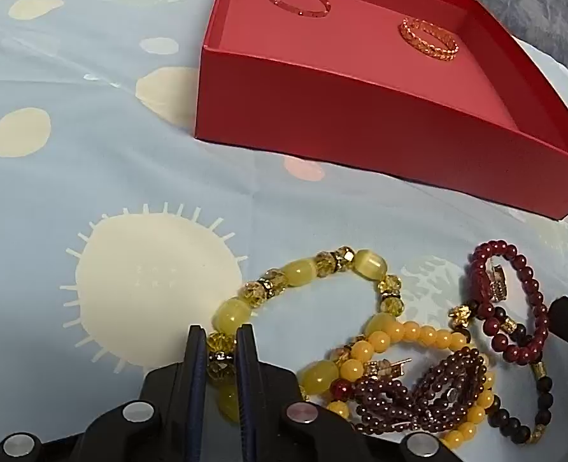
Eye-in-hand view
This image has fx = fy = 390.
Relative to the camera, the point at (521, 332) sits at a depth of 157 millimeters.
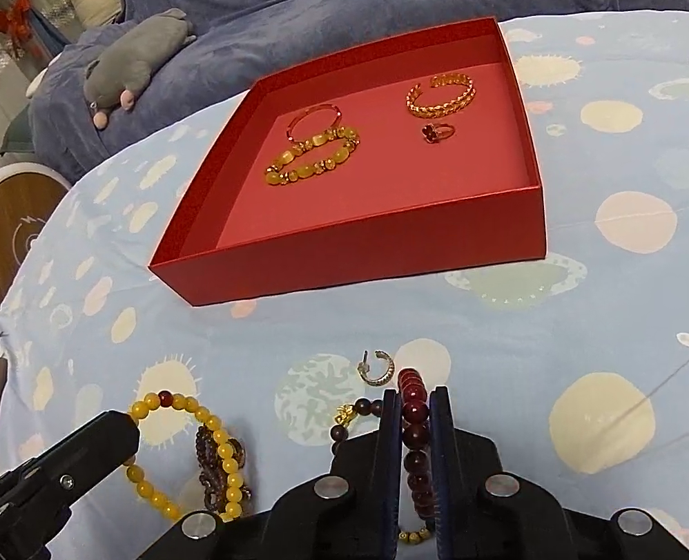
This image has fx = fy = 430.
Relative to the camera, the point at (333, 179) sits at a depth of 318 millimeters.
